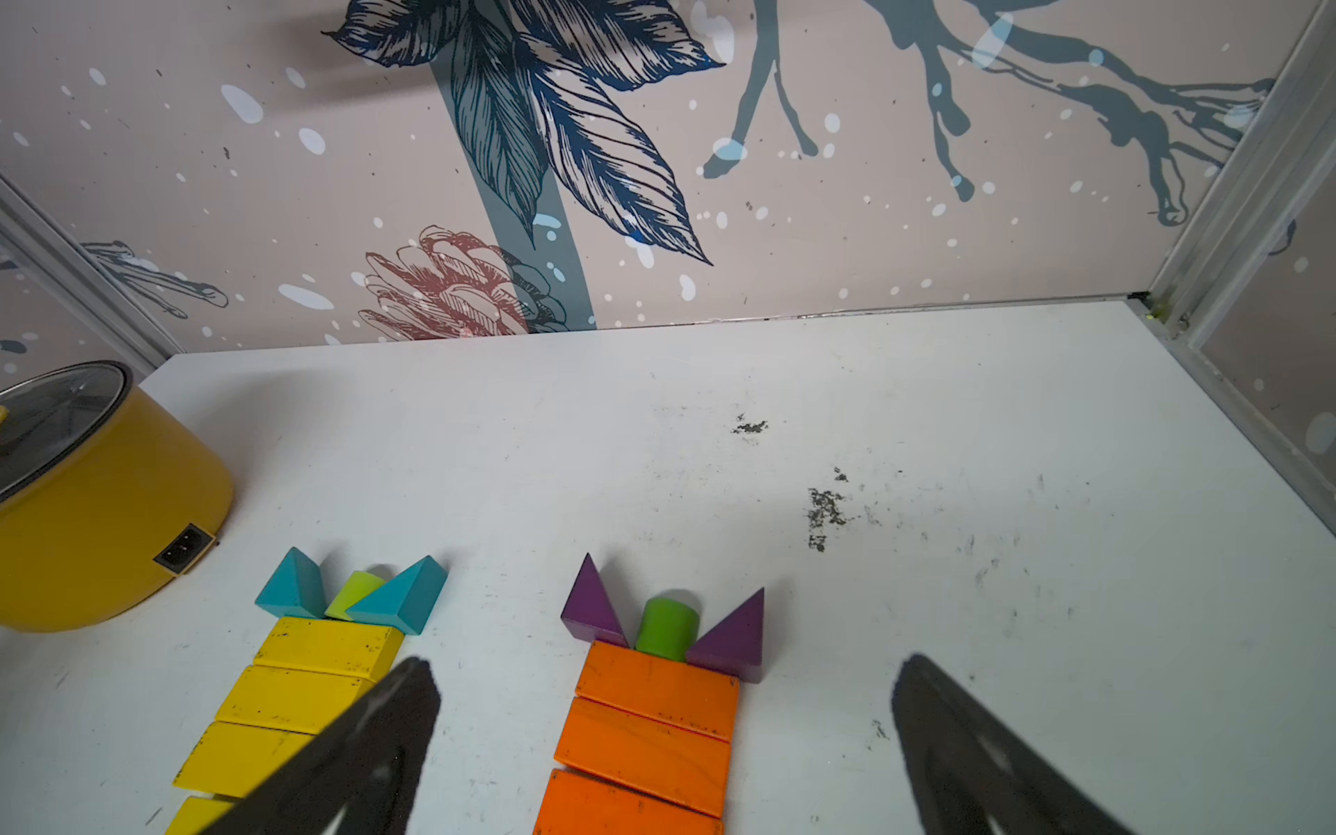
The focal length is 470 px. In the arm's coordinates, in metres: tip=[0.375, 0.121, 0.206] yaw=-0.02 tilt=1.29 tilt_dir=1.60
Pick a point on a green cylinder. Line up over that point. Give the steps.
Green cylinder: pixel (666, 627)
Where the gripper would land: below the picture
Error right in the picture ≈ -0.028 m
Error up in the picture ≈ 0.088 m
Picture right, in the arm's axes = (cos(yaw), sin(yaw)) = (cos(-0.02), sin(-0.02)) = (1.000, -0.020)
Picture up, in the arm's axes = (-sin(yaw), cos(yaw)) = (0.020, 1.000)
Move = error right × picture right + error up × picture up = -0.028 × (1.000, -0.020) + 0.088 × (0.020, 1.000) = (-0.026, 0.089) m
New position = tip + move = (0.375, 0.121) + (-0.026, 0.089) = (0.349, 0.210) m
Distance to move = √((-0.026)² + 0.089²) = 0.093 m
Lined up already (within 0.02 m)? 0.093 ≥ 0.02, so no
